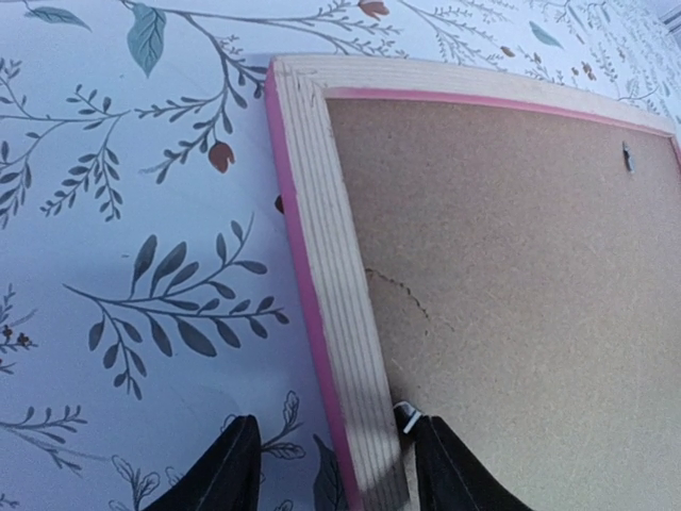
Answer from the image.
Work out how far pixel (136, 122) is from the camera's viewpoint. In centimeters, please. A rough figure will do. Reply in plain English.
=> The estimated depth of pixel (136, 122) from the camera is 10 centimeters.
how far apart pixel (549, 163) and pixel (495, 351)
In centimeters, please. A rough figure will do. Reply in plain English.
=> Straight-line distance, pixel (549, 163) to pixel (495, 351): 9 centimeters.
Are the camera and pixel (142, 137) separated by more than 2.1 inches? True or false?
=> true
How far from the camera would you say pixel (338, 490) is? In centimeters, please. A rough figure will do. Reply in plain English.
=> Pixel (338, 490) sits 10 centimeters from the camera.
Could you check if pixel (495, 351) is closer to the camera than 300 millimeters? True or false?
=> true
